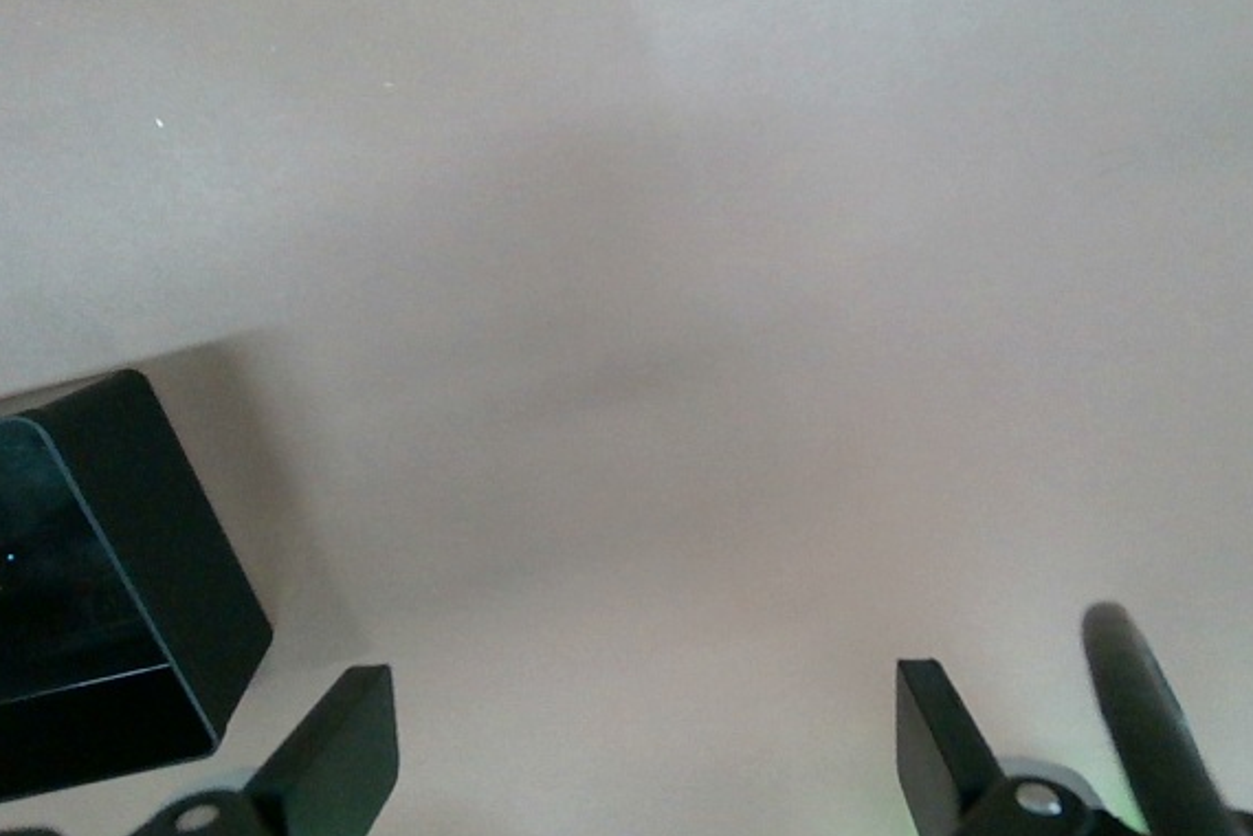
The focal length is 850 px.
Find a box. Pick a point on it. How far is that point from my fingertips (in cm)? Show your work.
Where the fingertips would meet: at (646, 674), depth ≈ 16.4 cm
Box: at (132, 641), depth ≈ 58.6 cm
Forward = object depth - fingertip depth = 58.6 - 16.4 = 42.2 cm
Right of the fingertips ≈ -38.5 cm
Down from the fingertips ≈ 13.3 cm
Straight-line distance = √(forward² + right² + down²) = √(42.2² + (-38.5)² + 13.3²) = 58.7 cm
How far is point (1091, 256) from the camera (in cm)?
52.8
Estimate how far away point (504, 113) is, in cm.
49.6
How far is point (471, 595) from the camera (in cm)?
61.0
